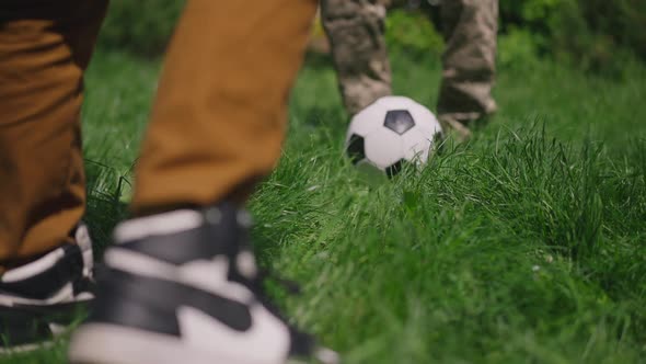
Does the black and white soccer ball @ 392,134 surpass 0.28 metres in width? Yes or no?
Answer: No
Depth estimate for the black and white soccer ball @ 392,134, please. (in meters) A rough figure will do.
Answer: Estimated at 2.3 metres.
